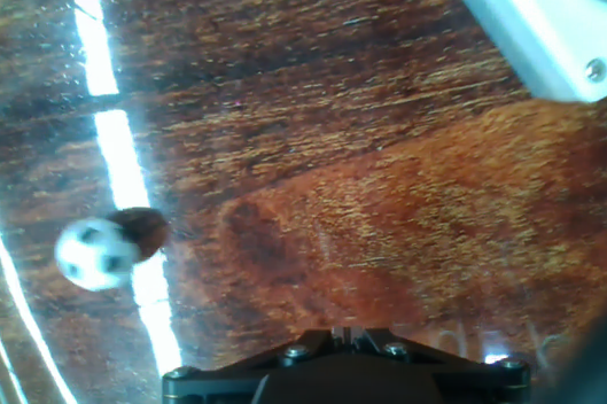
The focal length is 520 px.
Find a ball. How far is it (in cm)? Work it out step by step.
Position in the image: (95, 250)
Opposite edges: (79, 286), (113, 222)
Span in the image = sqrt((113 - 79)^2 + (286 - 222)^2) = 72 px
True span: about 3.2 cm
Distance = focal length * true span / span in the image = 520 * 3.2 / 72 = 23.1 cm
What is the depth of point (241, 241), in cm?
27.8
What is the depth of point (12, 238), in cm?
29.0
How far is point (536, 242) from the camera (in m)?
0.264
